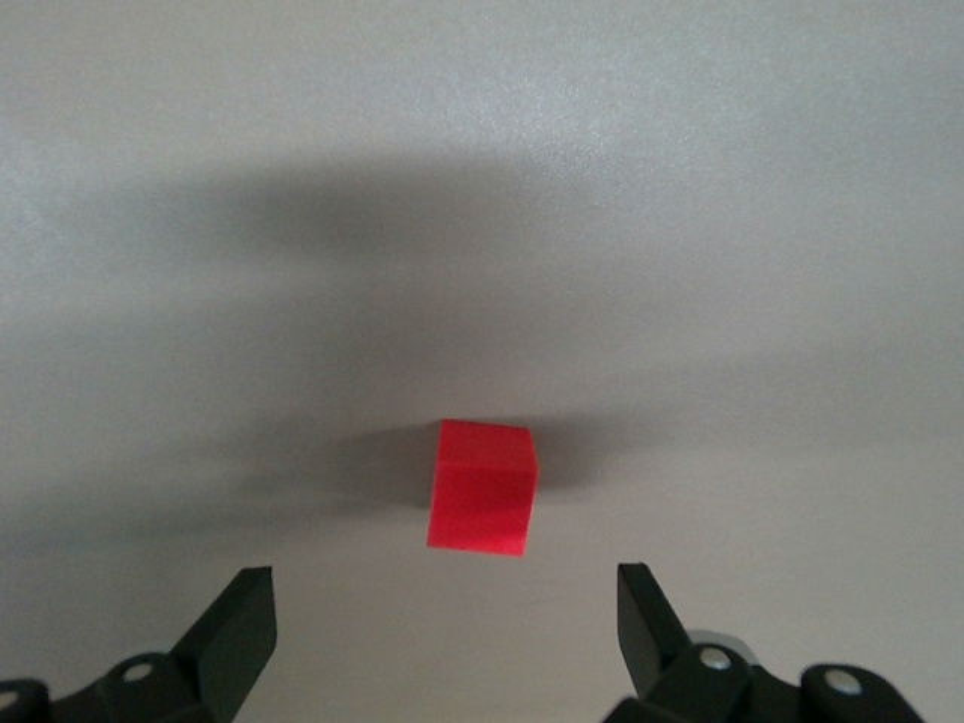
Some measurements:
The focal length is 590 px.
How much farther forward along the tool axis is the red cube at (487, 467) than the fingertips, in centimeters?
3.8
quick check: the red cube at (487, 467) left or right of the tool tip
right
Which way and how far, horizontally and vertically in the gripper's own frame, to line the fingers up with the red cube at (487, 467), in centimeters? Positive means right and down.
[1.2, -2.0]
